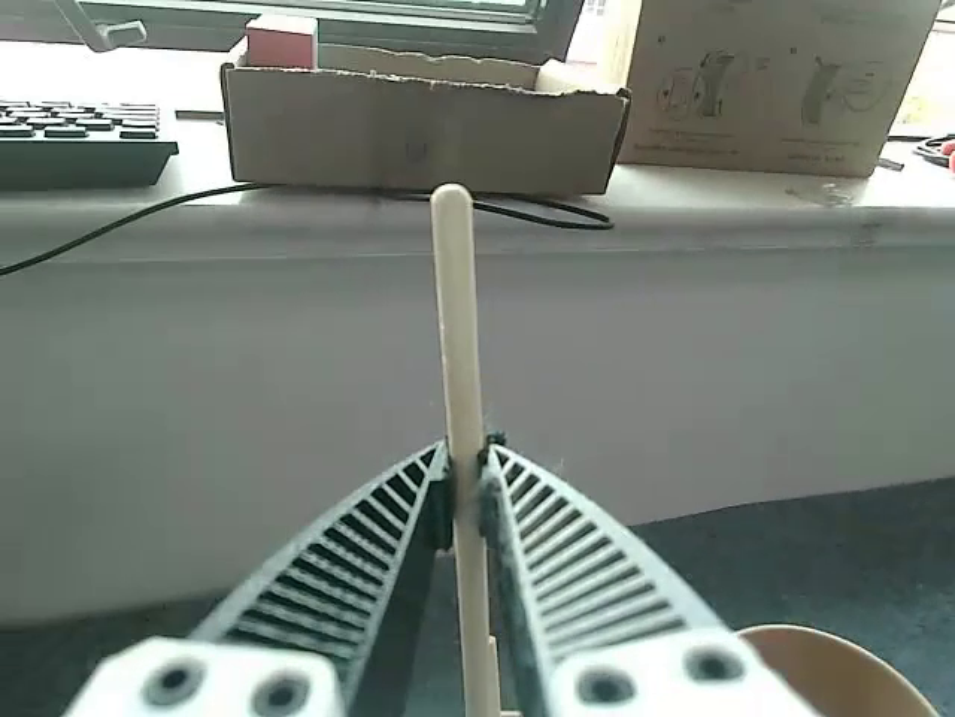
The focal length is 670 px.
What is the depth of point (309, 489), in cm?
43.0
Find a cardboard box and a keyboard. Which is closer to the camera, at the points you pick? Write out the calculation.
Cardboard box: at (420, 126), depth ≈ 29.6 cm
Keyboard: at (75, 142), depth ≈ 26.8 cm
Comparison: 26.8 < 29.6
Closer to the camera: keyboard
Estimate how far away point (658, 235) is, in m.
0.36
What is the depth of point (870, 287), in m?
0.47
